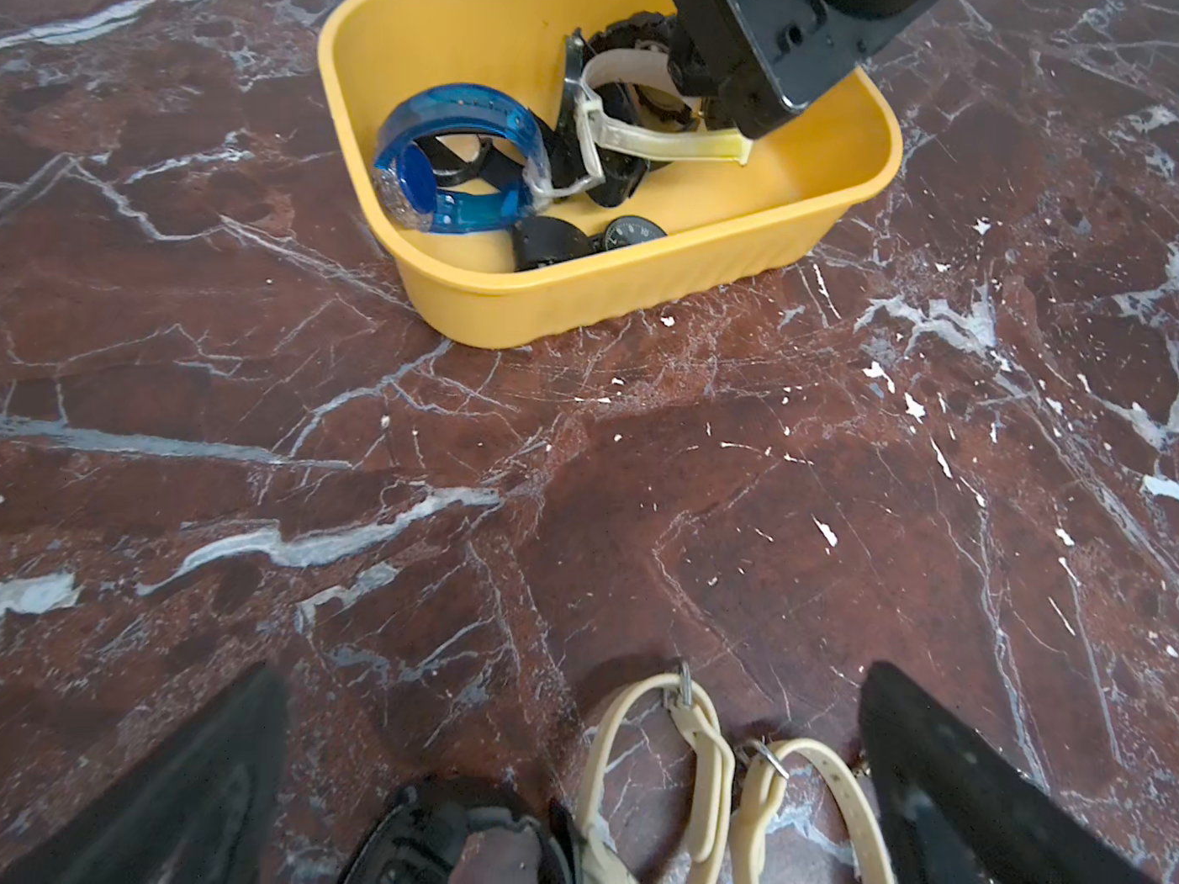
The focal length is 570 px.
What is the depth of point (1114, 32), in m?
0.471
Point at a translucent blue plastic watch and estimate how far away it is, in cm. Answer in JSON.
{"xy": [449, 108], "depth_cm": 22.2}
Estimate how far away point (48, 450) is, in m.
0.210
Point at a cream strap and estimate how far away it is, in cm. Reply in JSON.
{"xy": [769, 776], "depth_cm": 18.6}
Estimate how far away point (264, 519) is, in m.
0.211
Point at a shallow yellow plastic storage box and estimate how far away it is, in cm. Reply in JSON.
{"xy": [477, 27], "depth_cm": 27.9}
